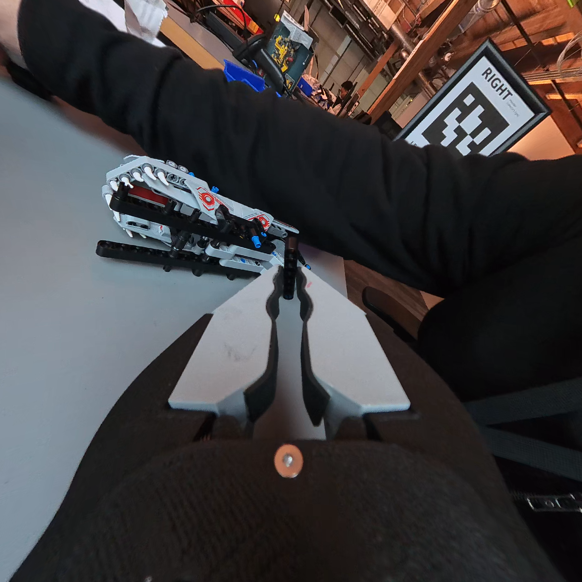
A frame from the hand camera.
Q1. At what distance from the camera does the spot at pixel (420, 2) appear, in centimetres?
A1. 494.9 centimetres

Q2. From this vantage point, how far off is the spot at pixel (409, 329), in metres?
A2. 0.518 metres

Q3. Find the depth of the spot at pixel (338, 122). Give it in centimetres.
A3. 24.2 centimetres

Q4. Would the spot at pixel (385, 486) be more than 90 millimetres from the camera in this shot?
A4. no

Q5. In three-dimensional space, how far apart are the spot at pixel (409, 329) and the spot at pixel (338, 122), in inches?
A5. 16.7 inches

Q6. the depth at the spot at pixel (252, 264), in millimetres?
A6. 221 millimetres

